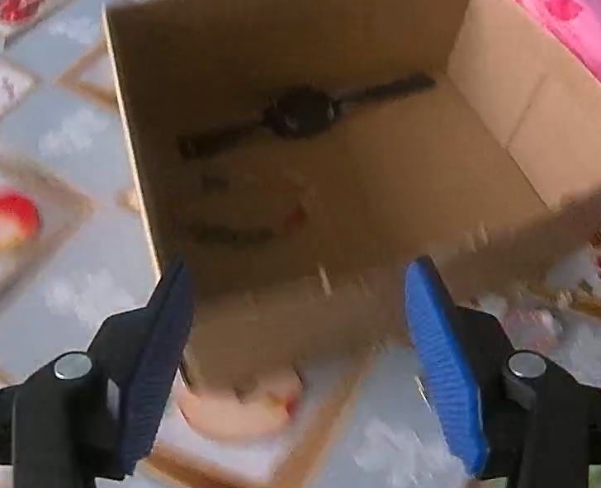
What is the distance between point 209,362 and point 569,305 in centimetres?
25.8

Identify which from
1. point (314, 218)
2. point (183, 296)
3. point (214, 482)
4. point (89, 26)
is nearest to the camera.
point (183, 296)

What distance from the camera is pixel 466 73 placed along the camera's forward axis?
1.385ft

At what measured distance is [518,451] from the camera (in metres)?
0.068

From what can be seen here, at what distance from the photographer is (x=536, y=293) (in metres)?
0.336

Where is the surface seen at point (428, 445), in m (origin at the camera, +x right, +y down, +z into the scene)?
(0.073, 0.120, 0.275)

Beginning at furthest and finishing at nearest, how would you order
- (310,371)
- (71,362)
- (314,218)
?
1. (314,218)
2. (310,371)
3. (71,362)

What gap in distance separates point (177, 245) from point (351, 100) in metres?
0.190

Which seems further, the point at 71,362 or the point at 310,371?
the point at 310,371

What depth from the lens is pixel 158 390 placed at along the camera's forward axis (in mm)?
90

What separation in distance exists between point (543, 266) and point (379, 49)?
22.1 centimetres

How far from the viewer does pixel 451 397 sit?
86mm

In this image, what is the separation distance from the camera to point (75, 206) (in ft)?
1.090

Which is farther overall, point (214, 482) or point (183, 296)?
point (214, 482)

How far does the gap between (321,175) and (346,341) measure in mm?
141

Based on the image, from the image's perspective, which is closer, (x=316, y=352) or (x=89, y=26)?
(x=316, y=352)

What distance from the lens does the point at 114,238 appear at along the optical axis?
32.4 cm

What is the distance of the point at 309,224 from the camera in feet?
1.133

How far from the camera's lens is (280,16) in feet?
1.109

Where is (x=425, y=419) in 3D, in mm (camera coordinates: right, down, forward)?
(73, 107, 283)

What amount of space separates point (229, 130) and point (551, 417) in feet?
1.117

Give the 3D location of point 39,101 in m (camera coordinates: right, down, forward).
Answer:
(-0.224, -0.113, 0.378)

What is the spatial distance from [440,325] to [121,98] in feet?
0.662
